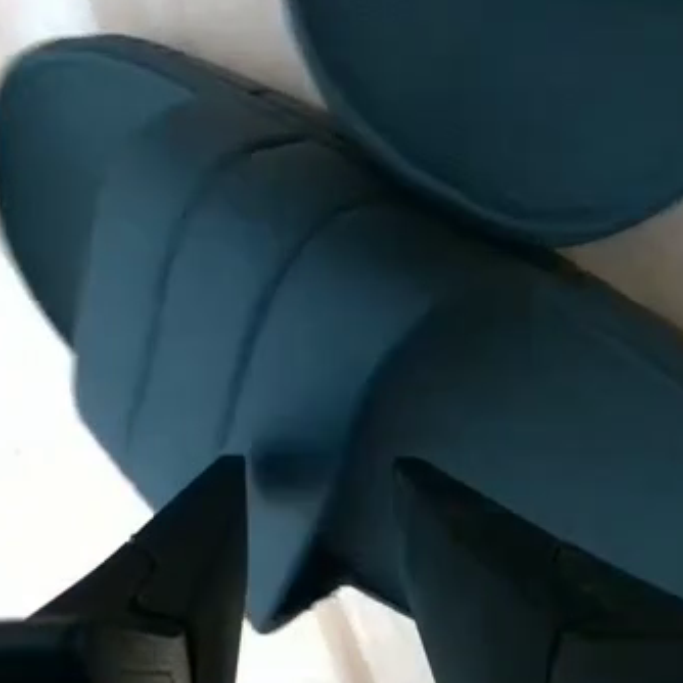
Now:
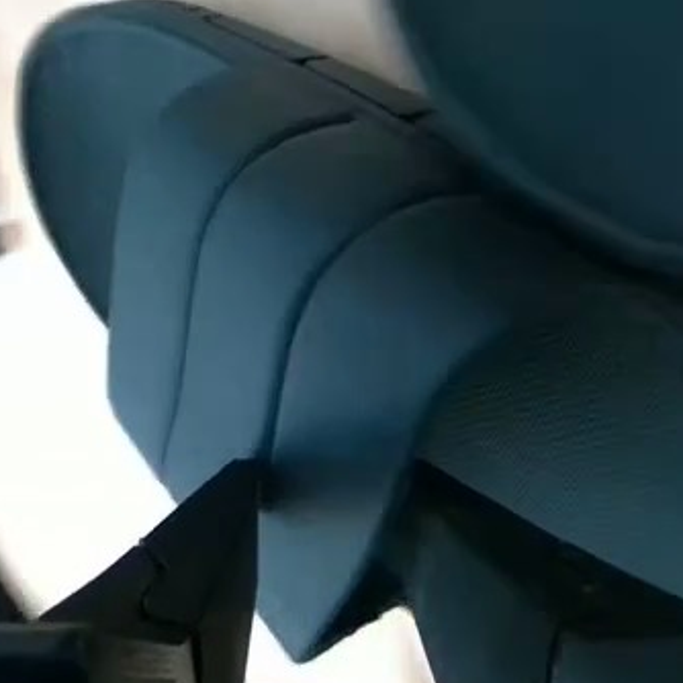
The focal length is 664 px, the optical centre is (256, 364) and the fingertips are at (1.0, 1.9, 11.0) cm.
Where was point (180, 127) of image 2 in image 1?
[152, 147]
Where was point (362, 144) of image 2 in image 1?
[311, 158]
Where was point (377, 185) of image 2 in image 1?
[324, 192]
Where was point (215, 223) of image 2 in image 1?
[187, 231]
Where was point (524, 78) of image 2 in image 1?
[413, 97]
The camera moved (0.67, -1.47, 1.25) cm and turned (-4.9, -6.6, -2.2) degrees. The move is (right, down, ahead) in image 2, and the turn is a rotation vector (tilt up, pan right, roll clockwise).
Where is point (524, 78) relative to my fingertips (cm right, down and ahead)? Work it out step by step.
In image 1: (413, 97)
Lens distortion: small
Without the rotation = (413, 97) rotated by (4.9, 6.6, 2.2) degrees = (517, 25)
Shift in y = 25 − 78 = -53 px
Pixels from centre = 25 − 364 = -339 px
Depth = (focal length × move down − pixels from centre × move ahead) ÷ shift = (664 × (-1.47) − (-339) × 1.25) ÷ (-53) = (-976.08 − (-423.75)) ÷ (-53) = -552.33 ÷ (-53) = 10.4 cm
Right of the camera = (x − centre x) × depth ÷ focal length = (524 − 256) × 10.4 ÷ 664 = 4.2 cm
Down from the camera = (y − centre y) × depth ÷ focal length = (78 − 364) × 10.4 ÷ 664 = -4.5 cm
From the fingertips = (right, down, depth) − fingertips = (4.2, -4.5, 10.4) − (1.0, 1.9, 11.0) = (3.2, -6.4, -0.6) cm
Is that point where the fingertips would close? no
